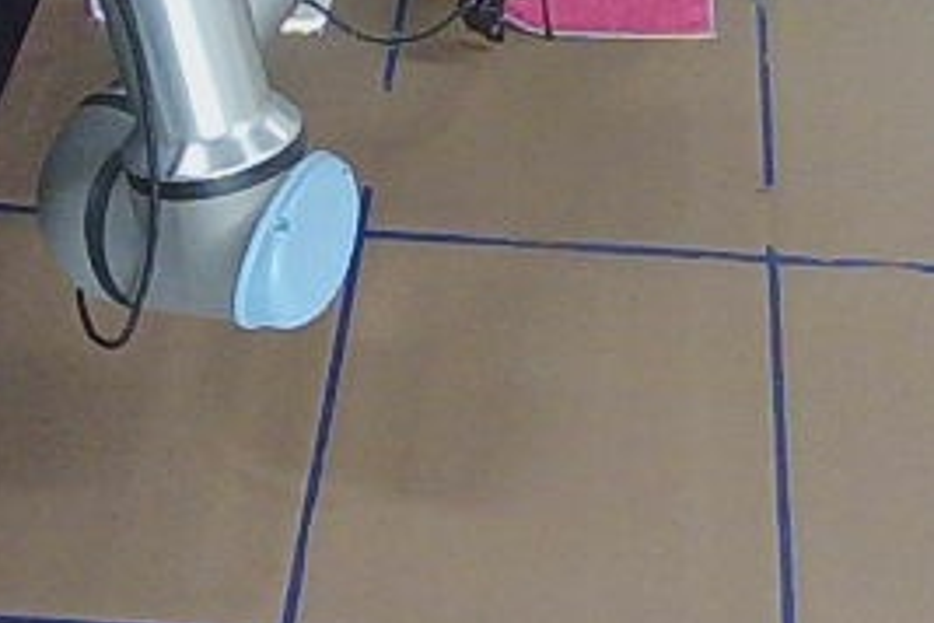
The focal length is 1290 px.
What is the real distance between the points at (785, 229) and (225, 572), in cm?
61.1
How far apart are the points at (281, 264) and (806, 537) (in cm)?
52.7
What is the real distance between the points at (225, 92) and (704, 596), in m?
0.563
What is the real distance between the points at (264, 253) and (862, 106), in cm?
78.0
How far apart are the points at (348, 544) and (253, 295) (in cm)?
34.1
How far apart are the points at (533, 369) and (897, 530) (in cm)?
34.2
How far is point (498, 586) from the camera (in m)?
1.054
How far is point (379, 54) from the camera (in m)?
1.398
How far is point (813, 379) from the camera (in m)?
1.164
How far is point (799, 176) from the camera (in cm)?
130.5
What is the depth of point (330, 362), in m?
1.175
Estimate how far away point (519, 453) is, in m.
1.121
